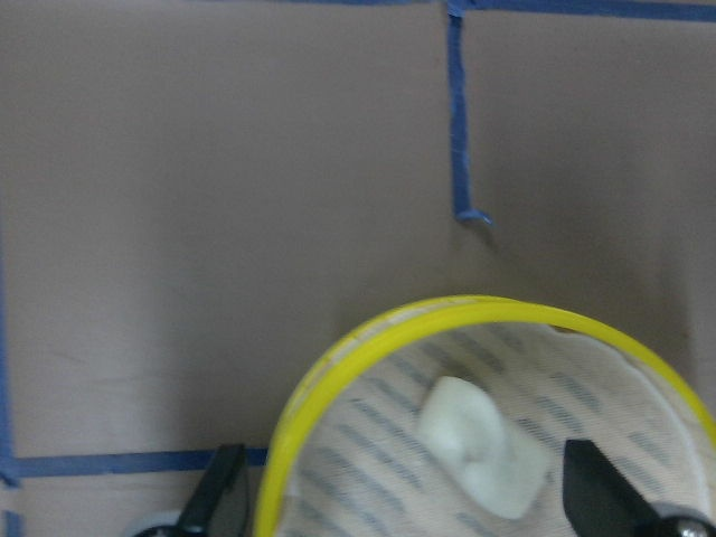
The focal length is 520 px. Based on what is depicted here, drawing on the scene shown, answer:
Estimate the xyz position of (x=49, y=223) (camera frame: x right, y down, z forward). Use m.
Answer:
(-0.160, -0.024, 0.266)

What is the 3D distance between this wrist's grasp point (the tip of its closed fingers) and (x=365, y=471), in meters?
0.089

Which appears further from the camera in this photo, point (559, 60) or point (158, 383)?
point (559, 60)

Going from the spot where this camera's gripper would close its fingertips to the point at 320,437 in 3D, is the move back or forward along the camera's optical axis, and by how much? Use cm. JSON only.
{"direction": "forward", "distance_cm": 7.9}

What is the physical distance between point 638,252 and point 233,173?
0.228m

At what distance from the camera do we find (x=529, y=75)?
0.289 m

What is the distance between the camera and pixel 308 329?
0.276m

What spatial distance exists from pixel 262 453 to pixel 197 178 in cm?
14.8

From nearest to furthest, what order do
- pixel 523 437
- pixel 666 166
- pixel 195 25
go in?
pixel 523 437
pixel 195 25
pixel 666 166

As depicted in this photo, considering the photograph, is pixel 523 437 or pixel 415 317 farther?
pixel 523 437

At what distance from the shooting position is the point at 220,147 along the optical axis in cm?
27.4

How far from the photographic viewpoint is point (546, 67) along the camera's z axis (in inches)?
11.43

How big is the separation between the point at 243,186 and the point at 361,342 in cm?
10.9

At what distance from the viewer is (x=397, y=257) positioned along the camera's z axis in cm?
28.0

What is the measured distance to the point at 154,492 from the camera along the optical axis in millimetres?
267

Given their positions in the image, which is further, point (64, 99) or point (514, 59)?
point (514, 59)

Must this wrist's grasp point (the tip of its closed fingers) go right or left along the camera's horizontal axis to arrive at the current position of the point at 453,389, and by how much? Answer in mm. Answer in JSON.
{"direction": "right", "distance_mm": 31}

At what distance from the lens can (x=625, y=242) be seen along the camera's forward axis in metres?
0.292

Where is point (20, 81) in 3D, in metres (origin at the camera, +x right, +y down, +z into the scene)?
(-0.175, -0.097, 0.265)

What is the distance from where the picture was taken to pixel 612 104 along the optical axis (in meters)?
0.293

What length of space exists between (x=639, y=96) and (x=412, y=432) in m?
0.227

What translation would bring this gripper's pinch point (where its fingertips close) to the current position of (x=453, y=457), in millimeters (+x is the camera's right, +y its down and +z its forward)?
(31, 30, 84)

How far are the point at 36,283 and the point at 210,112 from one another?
0.125 m

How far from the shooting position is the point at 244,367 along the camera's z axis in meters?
0.272

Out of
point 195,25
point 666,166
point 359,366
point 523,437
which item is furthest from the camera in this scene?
point 666,166

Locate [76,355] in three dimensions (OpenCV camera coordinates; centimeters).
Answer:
(-14.6, 4.3, 26.5)

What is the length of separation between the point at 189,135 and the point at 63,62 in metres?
0.074
